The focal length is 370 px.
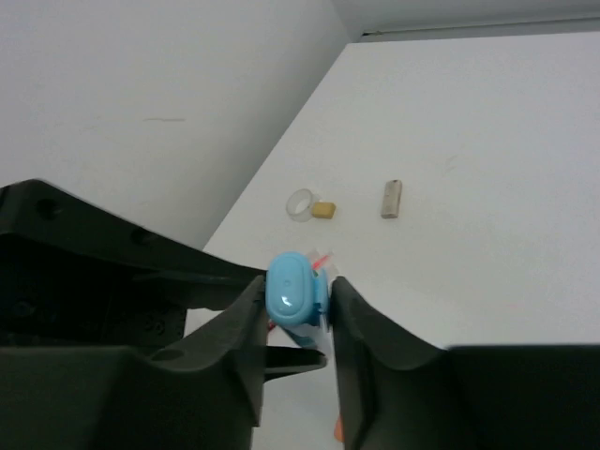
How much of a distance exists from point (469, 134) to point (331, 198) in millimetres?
208

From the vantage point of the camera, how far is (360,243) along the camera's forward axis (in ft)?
1.61

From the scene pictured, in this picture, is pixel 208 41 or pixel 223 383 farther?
pixel 208 41

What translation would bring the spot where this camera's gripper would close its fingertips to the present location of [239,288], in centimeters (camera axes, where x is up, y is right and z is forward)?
(-0.2, -2.6, 0.8)

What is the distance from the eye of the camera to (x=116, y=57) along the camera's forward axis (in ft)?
1.89

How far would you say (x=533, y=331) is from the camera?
33.6 centimetres

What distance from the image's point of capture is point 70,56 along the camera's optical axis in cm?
53.8

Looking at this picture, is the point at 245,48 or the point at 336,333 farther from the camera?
the point at 245,48

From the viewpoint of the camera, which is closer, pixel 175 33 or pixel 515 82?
pixel 515 82

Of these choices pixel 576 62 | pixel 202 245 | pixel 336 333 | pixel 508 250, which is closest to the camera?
pixel 336 333

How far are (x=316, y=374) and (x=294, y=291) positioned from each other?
357 mm

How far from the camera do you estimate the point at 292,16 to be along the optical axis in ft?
2.46

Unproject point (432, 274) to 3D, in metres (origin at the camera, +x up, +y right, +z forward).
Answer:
(-0.053, 0.145, 0.416)

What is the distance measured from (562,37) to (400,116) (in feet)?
0.73

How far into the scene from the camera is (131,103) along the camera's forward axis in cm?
61.0

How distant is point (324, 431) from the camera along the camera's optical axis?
39.4cm

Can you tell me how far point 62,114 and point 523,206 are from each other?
0.64m

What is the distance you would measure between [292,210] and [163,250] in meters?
0.44

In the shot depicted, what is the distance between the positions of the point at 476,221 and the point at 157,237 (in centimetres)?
37.0

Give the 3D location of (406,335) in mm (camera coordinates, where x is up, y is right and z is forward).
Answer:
(-25, 24, 86)

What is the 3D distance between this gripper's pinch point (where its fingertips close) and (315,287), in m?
0.03

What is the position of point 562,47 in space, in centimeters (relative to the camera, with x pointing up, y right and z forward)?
(23.1, 33.0, 46.8)

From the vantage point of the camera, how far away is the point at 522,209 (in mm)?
396

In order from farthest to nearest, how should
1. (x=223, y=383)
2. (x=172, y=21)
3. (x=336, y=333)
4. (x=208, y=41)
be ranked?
(x=208, y=41), (x=172, y=21), (x=336, y=333), (x=223, y=383)

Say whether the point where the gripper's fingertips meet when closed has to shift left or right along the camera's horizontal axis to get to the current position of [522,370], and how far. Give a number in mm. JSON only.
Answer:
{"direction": "right", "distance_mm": 22}

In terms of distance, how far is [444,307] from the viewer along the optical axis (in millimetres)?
390

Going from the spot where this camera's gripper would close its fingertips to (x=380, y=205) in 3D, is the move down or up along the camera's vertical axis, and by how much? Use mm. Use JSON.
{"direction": "up", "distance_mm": 53}
